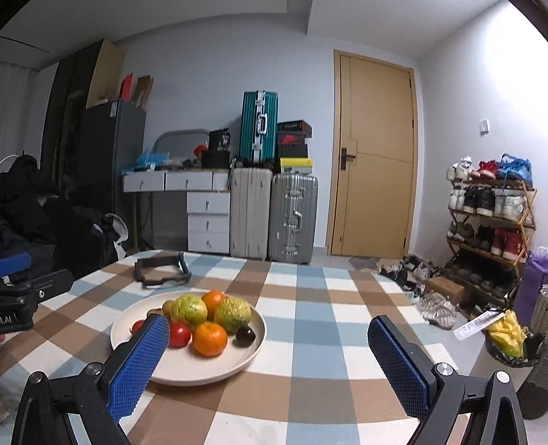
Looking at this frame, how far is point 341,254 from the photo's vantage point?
2418 millimetres

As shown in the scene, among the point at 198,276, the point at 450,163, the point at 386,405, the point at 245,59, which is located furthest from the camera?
the point at 245,59

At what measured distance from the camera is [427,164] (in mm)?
2152

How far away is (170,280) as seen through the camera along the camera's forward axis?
418 millimetres

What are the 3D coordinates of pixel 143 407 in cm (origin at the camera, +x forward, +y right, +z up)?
(15.0, -12.2, -16.7)

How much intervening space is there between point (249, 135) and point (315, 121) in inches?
30.80

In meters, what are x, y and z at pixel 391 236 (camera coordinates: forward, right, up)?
(2.377, 1.260, -0.121)

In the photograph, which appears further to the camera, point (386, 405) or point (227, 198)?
point (227, 198)

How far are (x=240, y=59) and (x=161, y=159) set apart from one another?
1.323 m

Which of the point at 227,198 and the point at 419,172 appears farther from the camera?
the point at 419,172

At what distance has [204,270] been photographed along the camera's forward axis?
53.5 centimetres

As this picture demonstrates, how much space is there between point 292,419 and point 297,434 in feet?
0.062

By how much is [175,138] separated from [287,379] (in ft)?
7.968

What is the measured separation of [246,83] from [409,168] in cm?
188.2

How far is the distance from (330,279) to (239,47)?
2.593 m

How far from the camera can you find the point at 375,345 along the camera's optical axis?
92 millimetres

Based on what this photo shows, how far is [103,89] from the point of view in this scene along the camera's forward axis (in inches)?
73.73

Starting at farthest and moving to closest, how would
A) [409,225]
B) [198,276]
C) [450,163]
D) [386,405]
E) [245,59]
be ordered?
[409,225], [245,59], [450,163], [198,276], [386,405]

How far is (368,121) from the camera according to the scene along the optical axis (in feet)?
7.194

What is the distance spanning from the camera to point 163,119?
219.5 centimetres

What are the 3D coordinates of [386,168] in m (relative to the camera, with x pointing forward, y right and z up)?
(2.262, 1.145, 0.584)

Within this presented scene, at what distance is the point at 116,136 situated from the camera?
171.4 cm

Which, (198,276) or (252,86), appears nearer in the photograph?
(198,276)
